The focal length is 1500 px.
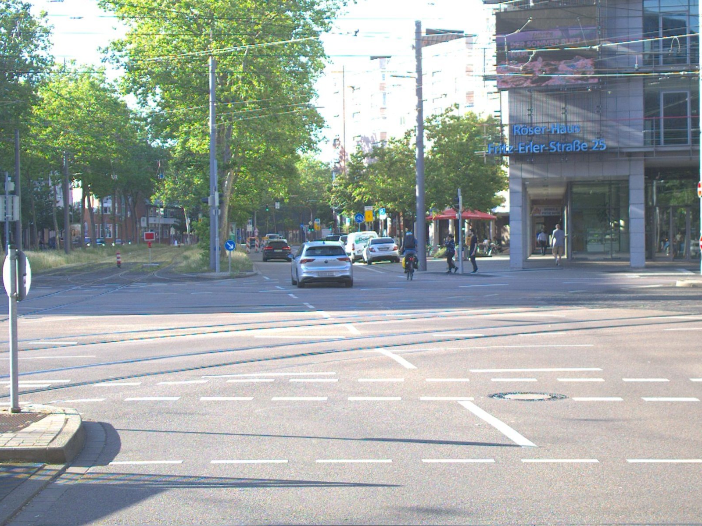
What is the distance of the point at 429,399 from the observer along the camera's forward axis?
14.3 meters

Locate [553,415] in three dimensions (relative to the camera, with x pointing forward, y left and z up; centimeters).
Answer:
(1304, -176, -132)

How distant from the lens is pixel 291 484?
9.33 meters

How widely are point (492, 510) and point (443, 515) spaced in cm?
32

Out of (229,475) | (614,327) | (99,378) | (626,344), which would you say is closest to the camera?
(229,475)

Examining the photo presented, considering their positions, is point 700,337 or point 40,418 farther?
point 700,337

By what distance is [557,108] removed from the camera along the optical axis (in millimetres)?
64069

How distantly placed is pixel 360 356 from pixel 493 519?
38.0ft

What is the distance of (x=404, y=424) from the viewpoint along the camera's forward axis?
1245 centimetres

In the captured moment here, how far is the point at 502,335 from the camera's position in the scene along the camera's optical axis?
23.4 m

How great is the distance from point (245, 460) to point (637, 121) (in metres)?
54.2

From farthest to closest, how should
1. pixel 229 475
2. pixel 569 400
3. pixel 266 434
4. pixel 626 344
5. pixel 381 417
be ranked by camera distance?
pixel 626 344, pixel 569 400, pixel 381 417, pixel 266 434, pixel 229 475

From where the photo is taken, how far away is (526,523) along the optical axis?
8134 millimetres

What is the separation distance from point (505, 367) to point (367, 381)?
234cm

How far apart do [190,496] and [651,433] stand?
4.38 m

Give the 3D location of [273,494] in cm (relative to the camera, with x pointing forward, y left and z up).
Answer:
(901, 47, -138)

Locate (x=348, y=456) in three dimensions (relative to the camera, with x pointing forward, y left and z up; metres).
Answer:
(10.69, 0.02, -1.37)

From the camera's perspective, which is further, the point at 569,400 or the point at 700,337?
the point at 700,337

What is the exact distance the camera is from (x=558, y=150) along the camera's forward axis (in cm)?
6267

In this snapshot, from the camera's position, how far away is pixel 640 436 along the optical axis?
11694 mm

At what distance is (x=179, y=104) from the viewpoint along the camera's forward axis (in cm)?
7323

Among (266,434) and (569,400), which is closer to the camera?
(266,434)

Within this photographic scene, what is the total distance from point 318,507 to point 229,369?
31.3 ft
